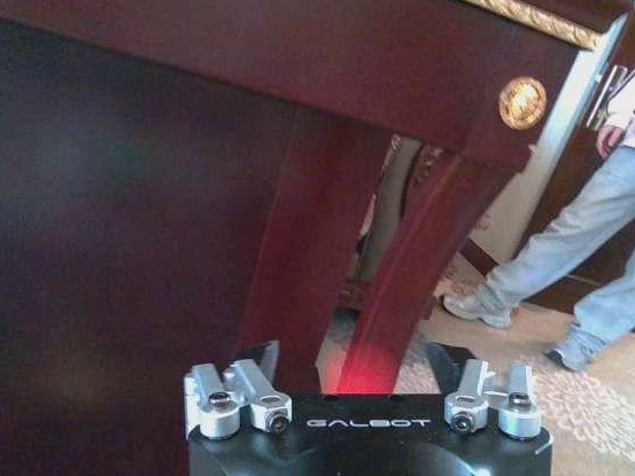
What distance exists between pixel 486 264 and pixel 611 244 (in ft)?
1.724

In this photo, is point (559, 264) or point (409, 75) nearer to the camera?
point (409, 75)

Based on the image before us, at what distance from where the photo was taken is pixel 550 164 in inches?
72.85

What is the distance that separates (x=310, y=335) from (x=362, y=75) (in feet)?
2.187

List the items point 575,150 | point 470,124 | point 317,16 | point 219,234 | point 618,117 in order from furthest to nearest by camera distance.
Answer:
point 575,150
point 618,117
point 219,234
point 470,124
point 317,16

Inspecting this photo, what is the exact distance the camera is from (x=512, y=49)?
0.374 metres

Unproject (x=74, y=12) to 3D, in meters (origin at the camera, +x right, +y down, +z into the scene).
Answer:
(-0.172, -0.160, 0.327)

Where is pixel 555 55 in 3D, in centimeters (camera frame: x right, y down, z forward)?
(20.3, -15.6, 38.0)

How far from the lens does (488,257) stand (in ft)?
7.016

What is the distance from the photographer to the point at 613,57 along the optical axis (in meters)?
1.644

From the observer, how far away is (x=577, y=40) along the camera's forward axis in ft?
1.226

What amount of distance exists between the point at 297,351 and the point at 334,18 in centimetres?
73.1

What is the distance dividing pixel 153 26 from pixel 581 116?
1839 mm

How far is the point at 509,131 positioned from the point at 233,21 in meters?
0.252

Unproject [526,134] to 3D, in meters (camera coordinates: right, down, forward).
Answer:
(0.190, -0.094, 0.405)

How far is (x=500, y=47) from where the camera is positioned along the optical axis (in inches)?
14.64

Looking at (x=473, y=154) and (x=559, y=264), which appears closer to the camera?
(x=473, y=154)

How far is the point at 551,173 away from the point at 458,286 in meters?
0.600

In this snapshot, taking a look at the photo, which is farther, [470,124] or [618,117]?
[618,117]

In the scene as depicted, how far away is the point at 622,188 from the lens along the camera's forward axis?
1.371m

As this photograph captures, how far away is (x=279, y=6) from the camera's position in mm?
339

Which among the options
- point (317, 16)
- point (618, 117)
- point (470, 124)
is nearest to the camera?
point (317, 16)

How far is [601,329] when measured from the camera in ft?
4.841
